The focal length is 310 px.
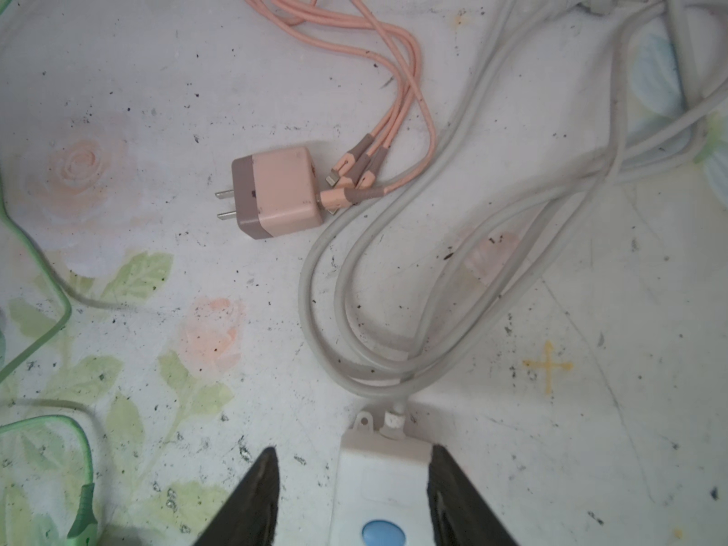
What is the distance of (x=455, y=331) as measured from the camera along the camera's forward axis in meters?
0.178

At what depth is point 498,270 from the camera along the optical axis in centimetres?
18.2

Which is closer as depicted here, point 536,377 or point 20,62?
point 536,377

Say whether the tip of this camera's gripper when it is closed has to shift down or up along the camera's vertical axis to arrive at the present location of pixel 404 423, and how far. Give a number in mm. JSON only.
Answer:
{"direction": "down", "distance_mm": 20}

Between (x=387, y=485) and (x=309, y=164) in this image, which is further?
(x=309, y=164)

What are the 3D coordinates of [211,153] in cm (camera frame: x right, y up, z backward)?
(-10.4, 7.5, -20.8)

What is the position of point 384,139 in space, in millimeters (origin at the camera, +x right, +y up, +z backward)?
(12, 77, -197)

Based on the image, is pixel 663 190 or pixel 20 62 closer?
pixel 663 190

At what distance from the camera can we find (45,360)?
0.627ft

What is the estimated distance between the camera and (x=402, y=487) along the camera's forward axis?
0.141m

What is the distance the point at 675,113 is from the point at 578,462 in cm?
19.6

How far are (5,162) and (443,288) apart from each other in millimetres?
322

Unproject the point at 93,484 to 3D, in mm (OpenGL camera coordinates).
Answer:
(-161, -118, -170)

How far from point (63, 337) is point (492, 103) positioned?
31.1 cm

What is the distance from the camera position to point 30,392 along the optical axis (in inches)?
7.41

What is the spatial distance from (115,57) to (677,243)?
385 millimetres

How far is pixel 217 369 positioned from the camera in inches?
7.21

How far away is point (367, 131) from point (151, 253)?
0.161 metres

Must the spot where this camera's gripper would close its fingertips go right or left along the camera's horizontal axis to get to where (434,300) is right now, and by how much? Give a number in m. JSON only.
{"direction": "right", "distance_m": 0.046}

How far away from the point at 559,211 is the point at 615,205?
0.100 ft

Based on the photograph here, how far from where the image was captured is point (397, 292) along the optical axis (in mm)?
184

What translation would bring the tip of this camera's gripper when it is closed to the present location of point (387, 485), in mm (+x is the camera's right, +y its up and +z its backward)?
(16, -40, -50)

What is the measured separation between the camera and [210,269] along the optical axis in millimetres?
194

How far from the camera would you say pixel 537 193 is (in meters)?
0.184

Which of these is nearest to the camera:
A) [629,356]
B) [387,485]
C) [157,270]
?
[387,485]

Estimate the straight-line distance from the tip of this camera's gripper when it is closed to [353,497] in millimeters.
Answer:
69

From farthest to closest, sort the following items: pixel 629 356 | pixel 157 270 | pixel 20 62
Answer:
pixel 20 62 > pixel 157 270 > pixel 629 356
